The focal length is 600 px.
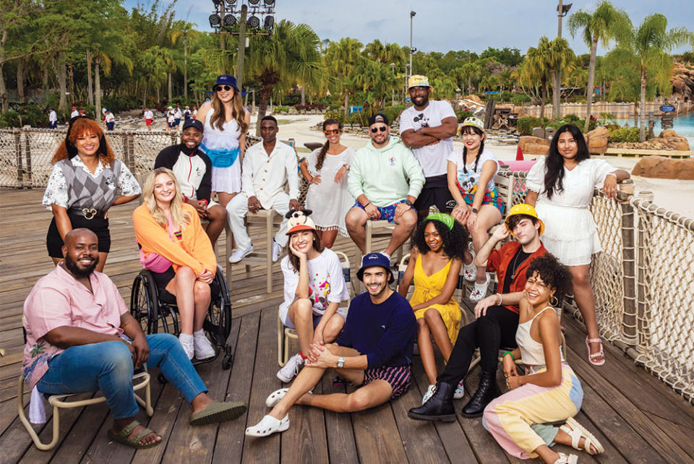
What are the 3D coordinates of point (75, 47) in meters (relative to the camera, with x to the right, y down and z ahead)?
(-16.91, -11.50, 37.22)

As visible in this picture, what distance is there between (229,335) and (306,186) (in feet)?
9.21

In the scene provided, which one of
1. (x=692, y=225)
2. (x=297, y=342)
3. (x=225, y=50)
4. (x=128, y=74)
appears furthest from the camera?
(x=128, y=74)

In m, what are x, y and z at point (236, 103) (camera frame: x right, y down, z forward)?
(-0.99, -1.16, 5.38)

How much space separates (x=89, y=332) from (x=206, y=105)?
3.04 metres

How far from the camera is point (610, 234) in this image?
415 centimetres

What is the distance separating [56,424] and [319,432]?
122 cm

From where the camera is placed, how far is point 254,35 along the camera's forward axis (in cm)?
1720

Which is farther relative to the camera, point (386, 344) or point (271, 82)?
point (271, 82)

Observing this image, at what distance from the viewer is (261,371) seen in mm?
3674

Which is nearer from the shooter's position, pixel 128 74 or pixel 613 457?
pixel 613 457

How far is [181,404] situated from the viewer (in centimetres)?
325

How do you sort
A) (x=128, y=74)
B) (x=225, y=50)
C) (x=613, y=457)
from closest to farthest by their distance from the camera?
(x=613, y=457)
(x=225, y=50)
(x=128, y=74)

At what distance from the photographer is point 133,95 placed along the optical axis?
65.4 meters

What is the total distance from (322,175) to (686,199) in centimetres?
1310

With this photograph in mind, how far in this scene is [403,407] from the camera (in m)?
3.24

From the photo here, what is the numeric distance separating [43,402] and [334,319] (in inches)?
60.6

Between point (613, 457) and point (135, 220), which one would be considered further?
point (135, 220)

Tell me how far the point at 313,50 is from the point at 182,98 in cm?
4165

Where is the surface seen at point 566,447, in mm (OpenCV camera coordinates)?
(1041, 1024, 2836)

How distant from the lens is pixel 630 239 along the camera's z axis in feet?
12.8

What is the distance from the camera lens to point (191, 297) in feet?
11.7

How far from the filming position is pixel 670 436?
295cm
